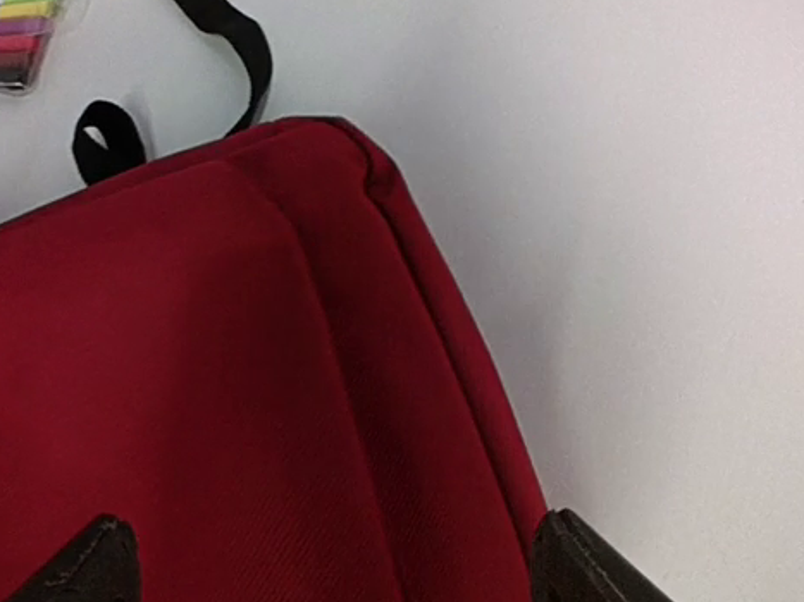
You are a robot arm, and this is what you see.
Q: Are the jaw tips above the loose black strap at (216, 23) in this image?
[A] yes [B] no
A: B
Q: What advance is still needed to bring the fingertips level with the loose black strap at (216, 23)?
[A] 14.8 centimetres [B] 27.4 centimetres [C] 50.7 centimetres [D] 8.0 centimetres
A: B
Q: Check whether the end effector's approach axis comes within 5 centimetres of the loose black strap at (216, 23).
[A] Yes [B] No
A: B
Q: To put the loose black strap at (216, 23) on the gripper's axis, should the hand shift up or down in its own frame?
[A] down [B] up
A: B
